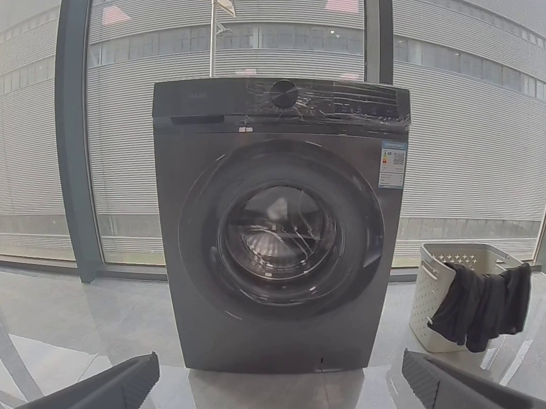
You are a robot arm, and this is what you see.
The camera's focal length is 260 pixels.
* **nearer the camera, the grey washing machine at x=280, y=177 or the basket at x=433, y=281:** The grey washing machine.
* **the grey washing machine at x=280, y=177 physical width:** 0.577 meters.
